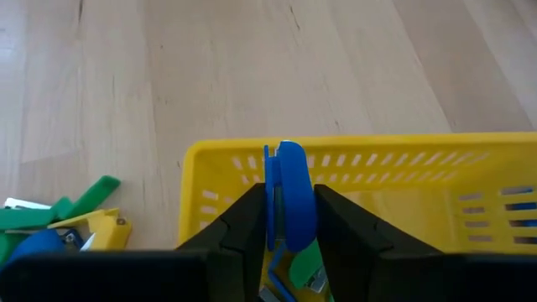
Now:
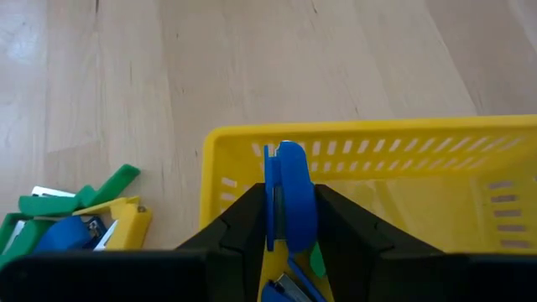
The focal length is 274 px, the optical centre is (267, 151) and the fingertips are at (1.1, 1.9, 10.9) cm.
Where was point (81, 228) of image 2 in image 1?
[57, 241]
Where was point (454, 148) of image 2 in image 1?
[428, 161]
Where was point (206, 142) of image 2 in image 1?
[187, 155]
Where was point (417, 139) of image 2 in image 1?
[393, 153]
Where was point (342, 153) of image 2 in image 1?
[322, 166]
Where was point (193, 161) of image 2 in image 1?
[175, 173]
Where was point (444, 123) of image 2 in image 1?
[419, 139]
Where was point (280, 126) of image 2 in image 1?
[261, 141]
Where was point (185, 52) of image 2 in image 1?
[169, 63]
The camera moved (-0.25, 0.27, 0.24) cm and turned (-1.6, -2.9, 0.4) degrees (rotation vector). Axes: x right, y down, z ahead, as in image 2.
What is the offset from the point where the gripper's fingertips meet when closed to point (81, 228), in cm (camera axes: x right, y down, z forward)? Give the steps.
Same point in image 1: (57, 241)
Lens distortion: small
With the camera's turn undone = (57, 241) rotated by (1.6, 2.9, -0.4) degrees = (80, 231)
Shift in y = 231 - 228 = 3 px, too small to triangulate
Estimated depth: about 15.4 cm
Right of the camera: about -10.6 cm
Down from the camera: about 4.4 cm
From the fingertips = (right, down, depth) - fingertips = (-10.6, 4.4, 15.4) - (1.1, 1.9, 10.9) = (-11.7, 2.5, 4.5) cm
Between the fingers? no
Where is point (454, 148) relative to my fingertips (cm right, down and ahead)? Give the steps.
Same point in image 1: (428, 161)
Lens distortion: small
With the camera's turn undone = (428, 161) rotated by (1.6, 2.9, -0.4) degrees = (447, 152)
Shift in x = 447 - 454 = -7 px, too small to triangulate
Estimated depth: about 13.0 cm
Right of the camera = (x - centre x) * depth / focal length = (454 - 267) * 13.0 / 274 = 8.9 cm
Down from the camera = (y - centre y) * depth / focal length = (148 - 151) * 13.0 / 274 = -0.1 cm
From the fingertips = (right, down, depth) - fingertips = (8.9, -0.1, 13.0) - (1.1, 1.9, 10.9) = (7.8, -2.0, 2.1) cm
Between the fingers? no
